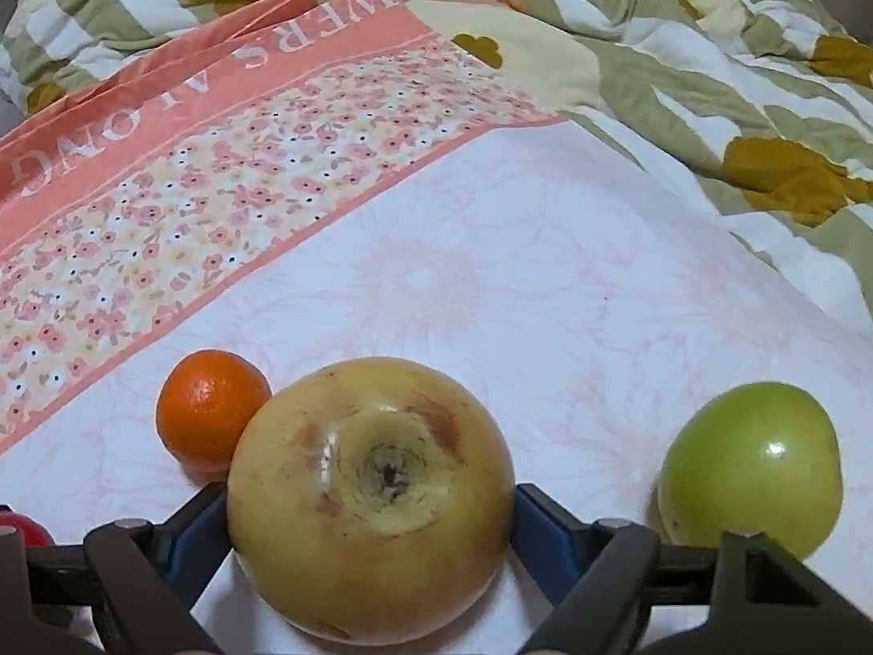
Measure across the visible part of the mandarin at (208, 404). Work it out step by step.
Real size ~ 3.7 cm
Opposite edges: (178, 461), (236, 354)
Apparent size = sqrt((236 - 178)**2 + (461 - 354)**2) = 122 px
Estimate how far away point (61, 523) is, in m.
0.18
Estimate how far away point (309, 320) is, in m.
0.22
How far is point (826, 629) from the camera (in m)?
0.05
